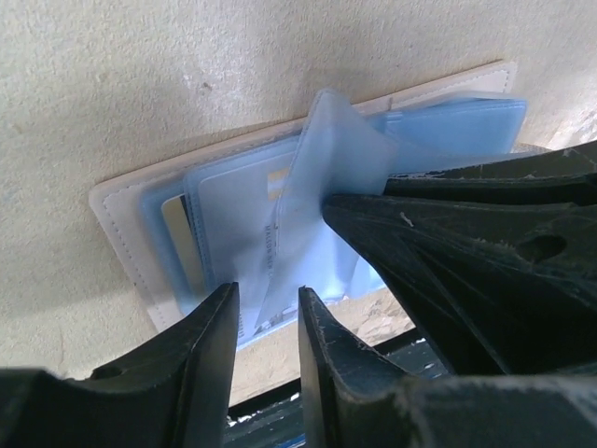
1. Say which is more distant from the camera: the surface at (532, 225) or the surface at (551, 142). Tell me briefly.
The surface at (551, 142), by depth.
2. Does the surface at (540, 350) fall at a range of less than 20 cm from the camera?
Yes.
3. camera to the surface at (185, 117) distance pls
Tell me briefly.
About 11.4 cm.
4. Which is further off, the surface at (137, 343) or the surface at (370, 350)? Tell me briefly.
The surface at (137, 343), I'd say.
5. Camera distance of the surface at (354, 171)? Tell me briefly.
Estimated at 14.3 cm.
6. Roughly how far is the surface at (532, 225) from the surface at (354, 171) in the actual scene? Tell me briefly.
Straight line: 6.5 cm.
